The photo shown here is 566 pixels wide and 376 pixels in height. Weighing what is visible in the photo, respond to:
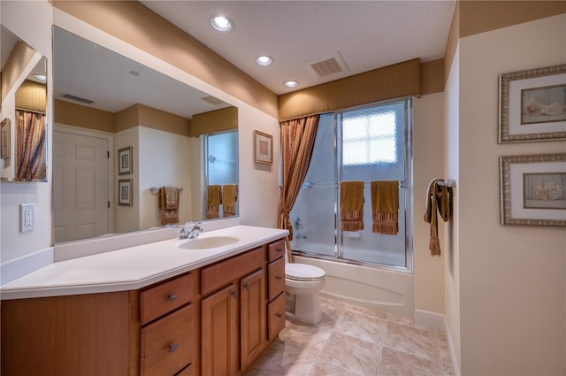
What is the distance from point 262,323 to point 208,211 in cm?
99

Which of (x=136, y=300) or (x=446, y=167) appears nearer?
(x=136, y=300)

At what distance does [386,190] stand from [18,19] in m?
2.68

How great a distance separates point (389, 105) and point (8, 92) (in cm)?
272

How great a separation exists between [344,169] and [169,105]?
1870 mm

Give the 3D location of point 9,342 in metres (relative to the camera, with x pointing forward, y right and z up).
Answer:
(0.91, -1.09, -0.62)

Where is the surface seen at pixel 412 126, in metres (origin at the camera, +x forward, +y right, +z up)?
(2.21, 1.26, 0.60)

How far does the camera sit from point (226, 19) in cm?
166

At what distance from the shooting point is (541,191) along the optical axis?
3.97 feet

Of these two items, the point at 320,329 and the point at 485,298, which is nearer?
the point at 485,298

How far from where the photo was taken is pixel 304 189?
2930 millimetres

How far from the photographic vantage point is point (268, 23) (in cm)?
169

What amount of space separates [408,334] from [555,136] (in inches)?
69.2

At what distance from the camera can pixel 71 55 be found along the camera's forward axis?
1239mm

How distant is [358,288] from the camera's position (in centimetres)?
245

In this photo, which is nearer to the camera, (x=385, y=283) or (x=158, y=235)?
(x=158, y=235)

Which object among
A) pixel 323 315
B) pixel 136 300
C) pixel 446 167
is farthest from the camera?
pixel 323 315

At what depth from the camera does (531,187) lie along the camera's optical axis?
4.02 feet

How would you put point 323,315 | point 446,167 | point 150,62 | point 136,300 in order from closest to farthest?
point 136,300, point 150,62, point 446,167, point 323,315

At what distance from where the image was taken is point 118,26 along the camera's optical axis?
1.41 metres

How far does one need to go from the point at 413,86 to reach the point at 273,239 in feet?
6.22

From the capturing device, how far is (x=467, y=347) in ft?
4.50

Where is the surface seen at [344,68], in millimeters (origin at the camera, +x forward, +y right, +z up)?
(2305, 620, 1205)
